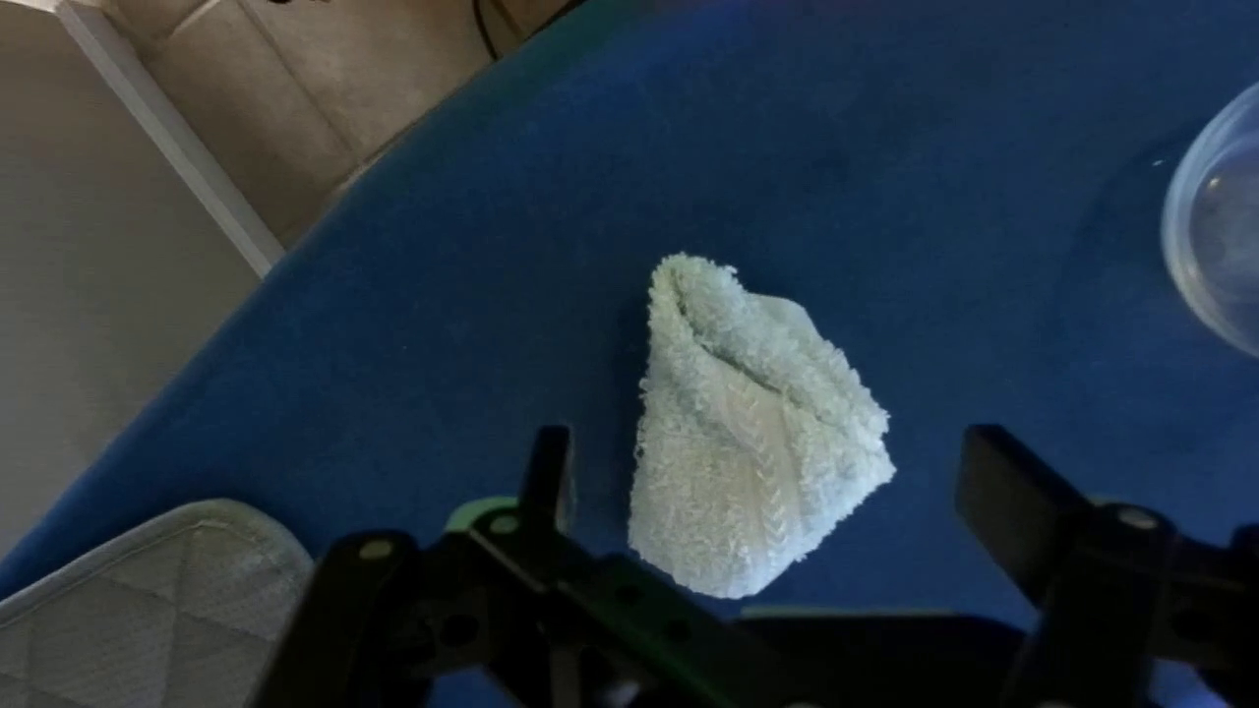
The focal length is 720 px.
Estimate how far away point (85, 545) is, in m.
0.276
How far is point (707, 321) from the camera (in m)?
0.215
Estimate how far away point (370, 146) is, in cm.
117.6
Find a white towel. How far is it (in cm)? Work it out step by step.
Position in the image: (747, 471)
Opposite edges: (753, 595), (777, 297)
Span in the image = √((777 − 753)² + (595 − 297)²) = 299 px
True span ≈ 9.5 cm
Distance from the camera = focal length × true span / span in the image = 720 × 9.5 / 299 = 22.9 cm
